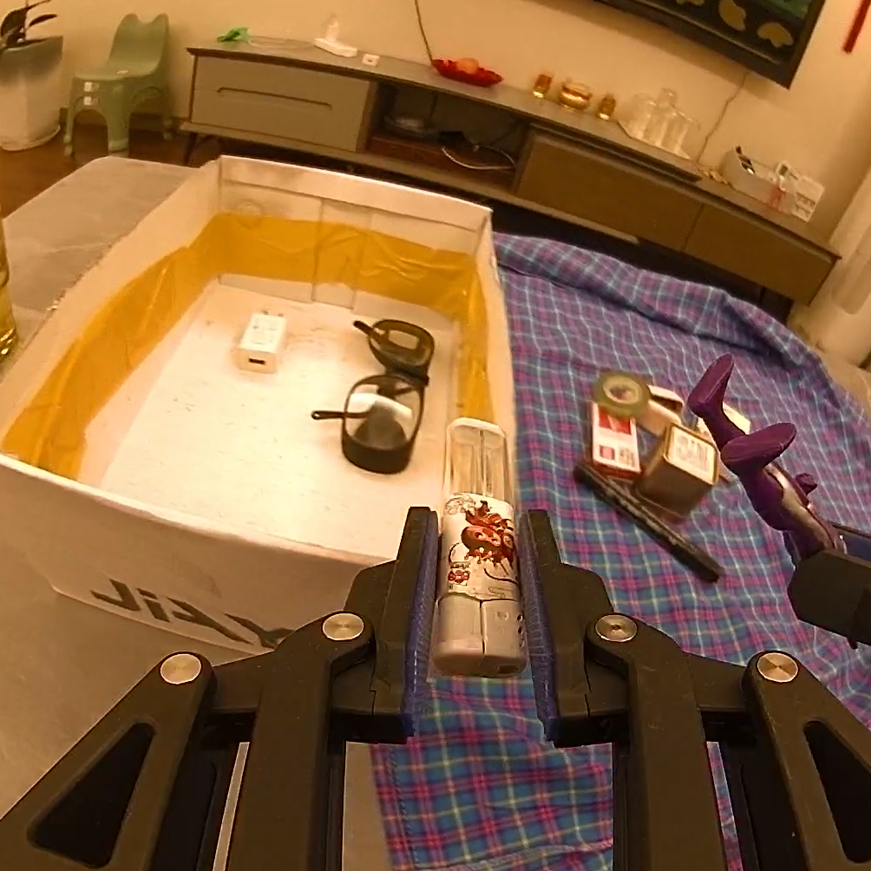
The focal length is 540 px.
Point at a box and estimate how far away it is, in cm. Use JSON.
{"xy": [187, 498], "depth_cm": 28.2}
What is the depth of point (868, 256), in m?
1.498
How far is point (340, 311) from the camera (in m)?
0.448
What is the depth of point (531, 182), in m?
1.519
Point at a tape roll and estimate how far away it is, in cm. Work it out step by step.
Location: (621, 392)
Endpoints: (594, 384), (647, 405)
Size in the image = sqrt((647 - 594)**2 + (405 - 384)**2) = 57 px
Real size ~ 4.8 cm
Depth = focal length * real size / size in the image = 540 * 4.8 / 57 = 45.5 cm
